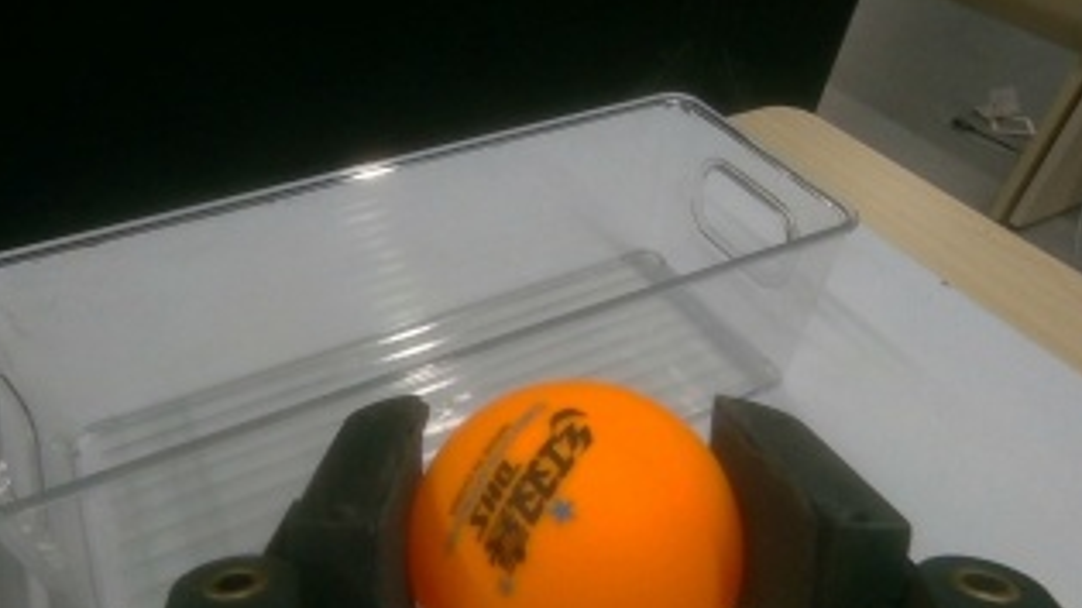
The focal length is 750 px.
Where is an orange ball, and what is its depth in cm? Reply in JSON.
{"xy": [571, 544], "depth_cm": 7.3}
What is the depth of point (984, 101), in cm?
195.3
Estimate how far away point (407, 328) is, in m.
0.303
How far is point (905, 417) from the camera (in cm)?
28.0
